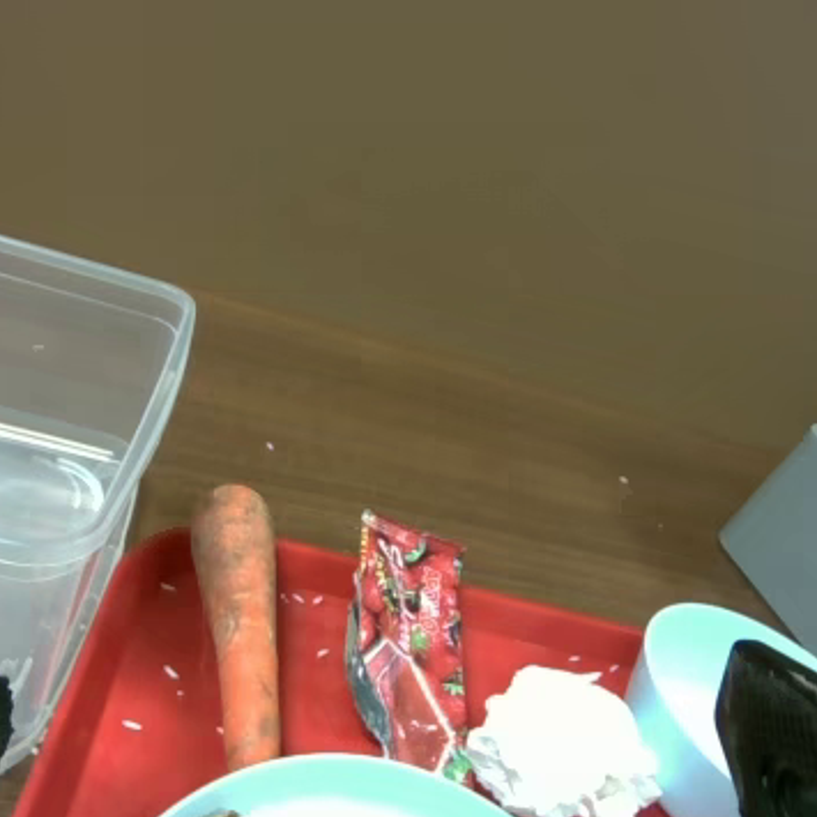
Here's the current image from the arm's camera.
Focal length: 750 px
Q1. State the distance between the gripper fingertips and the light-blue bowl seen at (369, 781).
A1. 18.6 cm.

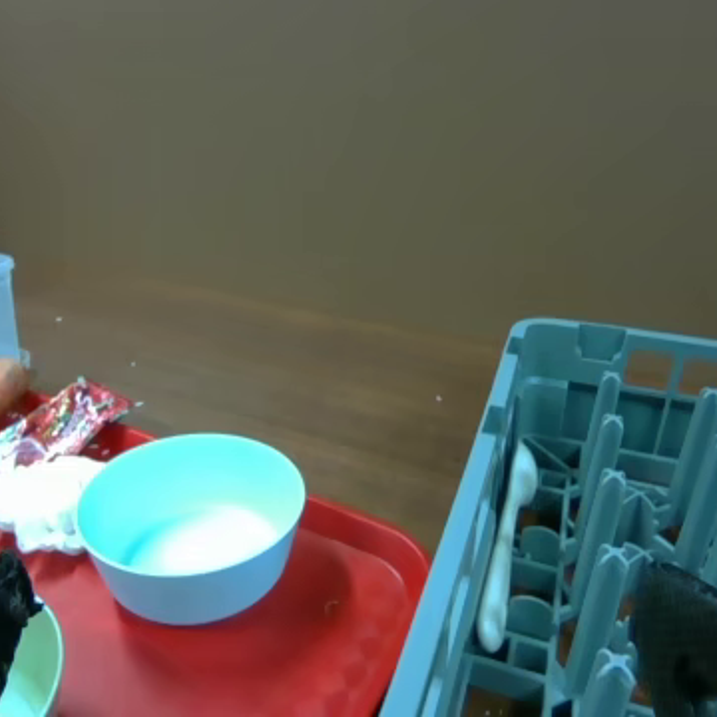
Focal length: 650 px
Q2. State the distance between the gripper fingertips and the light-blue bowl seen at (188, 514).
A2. 31.2 cm.

